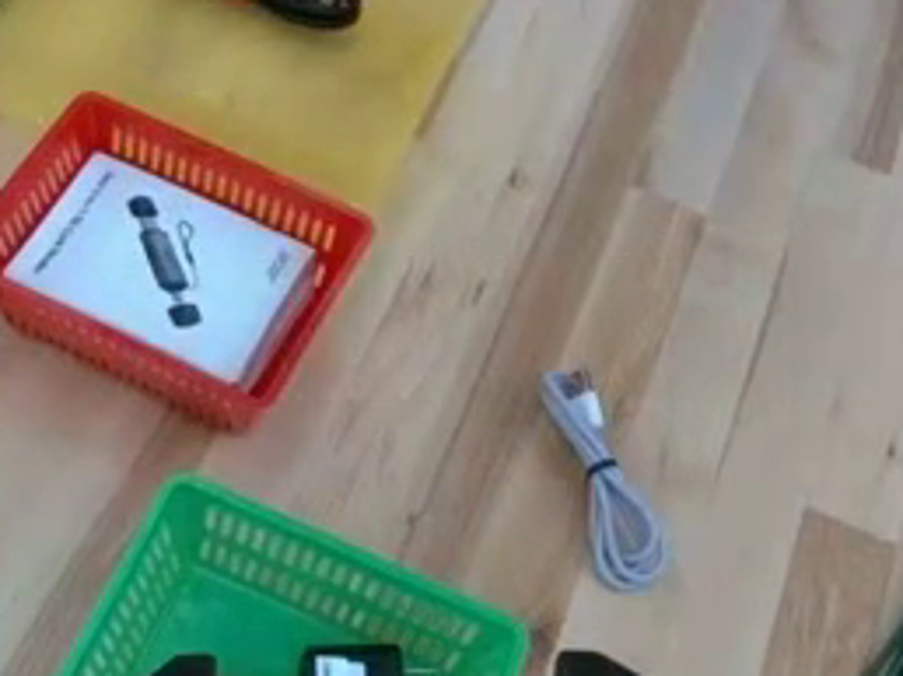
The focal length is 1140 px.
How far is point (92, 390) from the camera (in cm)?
52.2
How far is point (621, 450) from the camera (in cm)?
53.8
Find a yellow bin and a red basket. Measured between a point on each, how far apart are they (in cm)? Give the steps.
Yellow bin: pixel (43, 5), depth ≈ 62.0 cm
Red basket: pixel (103, 127), depth ≈ 53.0 cm
Offset in the image plane ≈ 10.9 cm
Depth offset = 62.0 − 53.0 = 9.0 cm
Straight-line distance = √(offset in the image plane² + depth offset²) = √(10.9² + 9.0²) = 14.1 cm
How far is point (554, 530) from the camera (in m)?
0.516
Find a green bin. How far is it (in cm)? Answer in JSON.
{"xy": [243, 586], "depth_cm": 48.4}
